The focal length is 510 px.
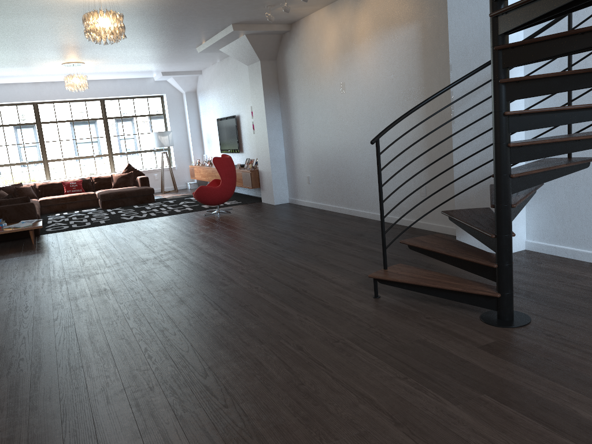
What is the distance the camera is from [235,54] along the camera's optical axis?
9306mm

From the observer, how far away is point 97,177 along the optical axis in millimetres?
12239

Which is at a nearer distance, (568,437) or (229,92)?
(568,437)

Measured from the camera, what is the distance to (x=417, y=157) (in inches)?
158

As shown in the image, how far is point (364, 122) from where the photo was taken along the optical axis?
22.6ft

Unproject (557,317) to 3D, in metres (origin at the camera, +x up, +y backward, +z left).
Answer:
(-0.60, -3.22, -1.65)

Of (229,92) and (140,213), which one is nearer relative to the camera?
(140,213)

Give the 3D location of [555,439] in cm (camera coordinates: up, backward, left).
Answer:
(-87, -205, -104)

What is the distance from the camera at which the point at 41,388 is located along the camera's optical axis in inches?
115

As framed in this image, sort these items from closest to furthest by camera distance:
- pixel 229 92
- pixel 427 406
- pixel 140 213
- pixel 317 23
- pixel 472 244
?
pixel 427 406, pixel 472 244, pixel 317 23, pixel 140 213, pixel 229 92

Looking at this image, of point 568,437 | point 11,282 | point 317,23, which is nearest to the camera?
point 568,437

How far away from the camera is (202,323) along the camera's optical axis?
12.2 feet

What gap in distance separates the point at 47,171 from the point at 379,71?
31.9 ft

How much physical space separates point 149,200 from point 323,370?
9349mm

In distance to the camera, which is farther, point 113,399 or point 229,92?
point 229,92

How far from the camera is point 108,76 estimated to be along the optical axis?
12.4 metres

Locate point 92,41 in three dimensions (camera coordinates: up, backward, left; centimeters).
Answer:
(200, -567, 225)

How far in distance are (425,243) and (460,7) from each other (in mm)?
2332

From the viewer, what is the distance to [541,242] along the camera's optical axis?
469cm

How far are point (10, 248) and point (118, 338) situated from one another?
16.1 ft

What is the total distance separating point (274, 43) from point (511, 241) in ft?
21.7

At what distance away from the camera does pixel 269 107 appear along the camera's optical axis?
29.8 ft

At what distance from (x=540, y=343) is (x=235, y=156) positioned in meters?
9.48
